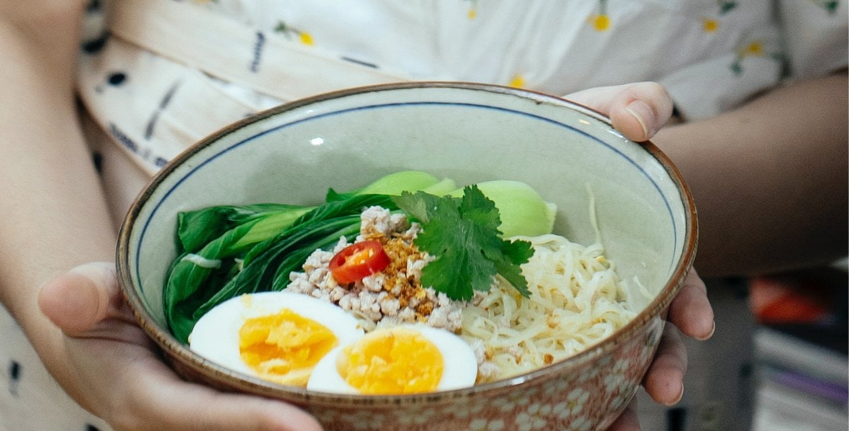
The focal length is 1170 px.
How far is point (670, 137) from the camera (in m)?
0.460
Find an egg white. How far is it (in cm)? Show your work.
Position in the image: (258, 304)
Edge pixels: (189, 337), (352, 315)
Size in pixels = √((352 - 189)² + (337 - 315)²) = 164 px
True size ≈ 5.2 cm
Distance = focal length × true size / size in pixels = 1170 × 5.2 / 164 = 37.1 cm
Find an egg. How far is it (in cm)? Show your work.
Position in the image: (273, 335)
Edge pixels: (189, 338), (362, 330)
Size in pixels = √((362 - 189)² + (338 - 330)²) = 173 px
True size ≈ 5.4 cm
Distance = focal length × true size / size in pixels = 1170 × 5.4 / 173 = 36.5 cm
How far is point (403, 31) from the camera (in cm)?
46.4
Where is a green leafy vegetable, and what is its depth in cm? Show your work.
Position in the image: (299, 231)
Edge pixels: (173, 262), (550, 215)
Size in pixels = √((550 - 173)² + (262 - 215)²) = 380 px
True size ≈ 13.1 cm
Distance = focal length × true size / size in pixels = 1170 × 13.1 / 380 = 40.3 cm
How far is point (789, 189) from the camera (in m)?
0.472
